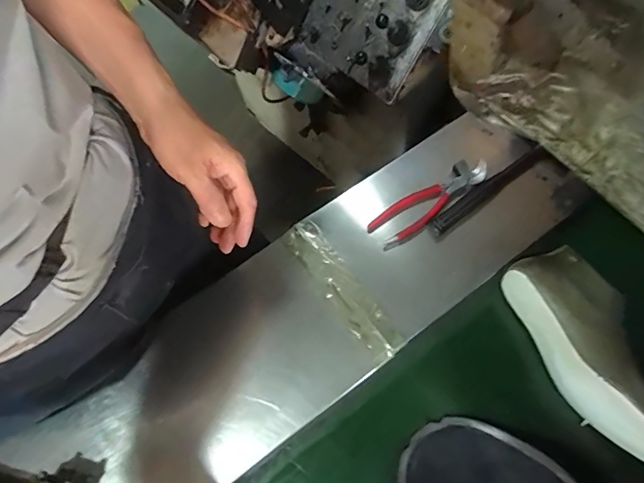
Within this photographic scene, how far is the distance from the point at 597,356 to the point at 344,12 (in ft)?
2.266

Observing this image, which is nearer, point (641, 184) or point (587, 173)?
point (641, 184)

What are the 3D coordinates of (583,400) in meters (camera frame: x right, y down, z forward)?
(0.311, 0.189, 0.501)

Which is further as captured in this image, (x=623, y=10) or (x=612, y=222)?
(x=612, y=222)

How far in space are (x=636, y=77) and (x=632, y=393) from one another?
41.2cm

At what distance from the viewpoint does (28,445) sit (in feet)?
2.196

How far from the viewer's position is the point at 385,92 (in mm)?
780

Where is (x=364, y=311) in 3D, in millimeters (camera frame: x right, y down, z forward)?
(56, 91, 565)

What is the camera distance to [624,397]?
0.443m

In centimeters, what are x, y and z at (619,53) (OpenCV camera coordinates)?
(11.4, -7.3, 16.1)

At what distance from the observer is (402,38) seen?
0.747m

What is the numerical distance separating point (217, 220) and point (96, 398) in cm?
31.2

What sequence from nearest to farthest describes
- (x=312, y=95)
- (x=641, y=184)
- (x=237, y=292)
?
(x=641, y=184) → (x=237, y=292) → (x=312, y=95)

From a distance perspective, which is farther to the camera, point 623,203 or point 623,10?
point 623,203

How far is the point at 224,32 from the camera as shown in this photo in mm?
775

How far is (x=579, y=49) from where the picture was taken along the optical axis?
0.175 m

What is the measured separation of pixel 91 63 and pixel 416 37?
1.737 ft

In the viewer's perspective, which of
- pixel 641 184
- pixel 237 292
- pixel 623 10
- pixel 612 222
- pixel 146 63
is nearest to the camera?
pixel 623 10

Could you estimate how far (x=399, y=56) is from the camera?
29.80 inches

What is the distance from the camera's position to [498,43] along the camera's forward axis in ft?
0.662

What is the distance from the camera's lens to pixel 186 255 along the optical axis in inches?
23.44

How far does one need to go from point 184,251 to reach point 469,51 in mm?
459

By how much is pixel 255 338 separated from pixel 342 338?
14.7 cm
